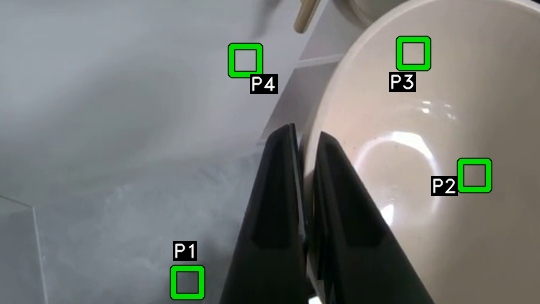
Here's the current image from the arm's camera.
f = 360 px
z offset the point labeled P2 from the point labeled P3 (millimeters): 28
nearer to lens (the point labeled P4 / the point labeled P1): point labeled P4
